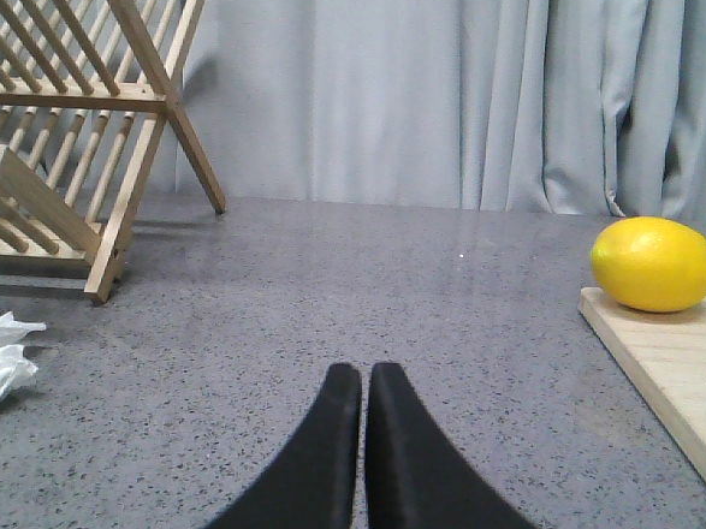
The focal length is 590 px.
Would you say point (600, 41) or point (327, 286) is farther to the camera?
point (600, 41)

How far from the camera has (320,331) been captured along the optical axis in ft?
1.329

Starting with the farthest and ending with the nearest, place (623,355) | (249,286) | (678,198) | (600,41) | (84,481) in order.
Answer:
1. (678,198)
2. (600,41)
3. (249,286)
4. (623,355)
5. (84,481)

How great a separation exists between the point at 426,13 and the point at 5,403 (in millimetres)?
583

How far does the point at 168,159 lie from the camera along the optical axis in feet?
2.515

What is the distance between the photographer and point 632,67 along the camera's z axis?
0.672m

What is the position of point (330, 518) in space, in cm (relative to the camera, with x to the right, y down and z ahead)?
(-0.2, 2.7, 6.5)

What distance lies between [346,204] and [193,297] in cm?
33.6

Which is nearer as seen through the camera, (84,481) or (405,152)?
(84,481)

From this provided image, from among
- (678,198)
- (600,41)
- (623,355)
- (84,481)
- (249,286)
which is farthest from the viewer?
(678,198)

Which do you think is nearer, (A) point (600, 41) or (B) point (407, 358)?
(B) point (407, 358)

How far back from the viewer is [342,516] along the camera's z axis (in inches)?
2.94

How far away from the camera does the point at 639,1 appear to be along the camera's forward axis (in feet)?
2.119

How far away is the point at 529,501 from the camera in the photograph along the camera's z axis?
0.257 m

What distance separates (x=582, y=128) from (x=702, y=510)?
0.541 meters

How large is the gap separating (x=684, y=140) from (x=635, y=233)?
414 mm

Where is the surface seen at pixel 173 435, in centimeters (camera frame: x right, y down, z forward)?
(-8.6, 8.2, 29.3)

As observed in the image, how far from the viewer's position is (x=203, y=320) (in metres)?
0.416

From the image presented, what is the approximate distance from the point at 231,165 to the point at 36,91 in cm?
27.5

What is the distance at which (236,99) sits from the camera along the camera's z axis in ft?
2.407

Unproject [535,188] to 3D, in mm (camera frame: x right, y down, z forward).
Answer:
(232, -97, 747)

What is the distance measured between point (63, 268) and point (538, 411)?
1.281 feet

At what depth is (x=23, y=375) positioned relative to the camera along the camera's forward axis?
31.2 cm
